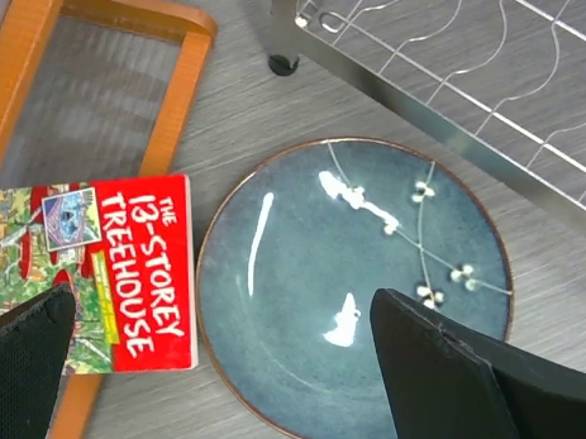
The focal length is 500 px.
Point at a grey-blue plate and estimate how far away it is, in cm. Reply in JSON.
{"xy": [313, 295], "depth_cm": 35.7}
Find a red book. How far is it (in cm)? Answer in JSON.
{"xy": [129, 276], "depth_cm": 32.9}
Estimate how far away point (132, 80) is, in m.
0.39
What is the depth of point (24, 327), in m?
0.11
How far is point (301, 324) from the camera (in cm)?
35.5
